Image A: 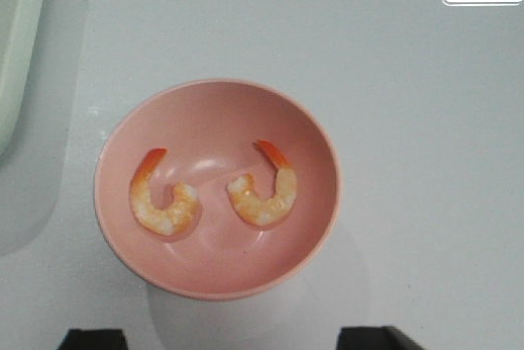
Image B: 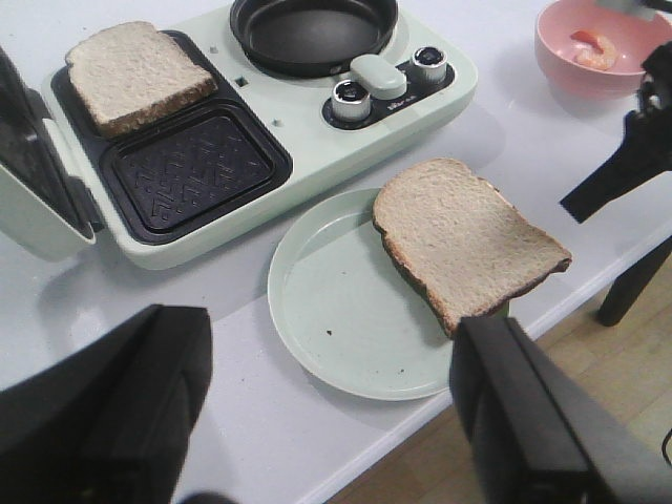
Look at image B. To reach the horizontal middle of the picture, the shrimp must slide left.
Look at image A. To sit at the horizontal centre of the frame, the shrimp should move right.
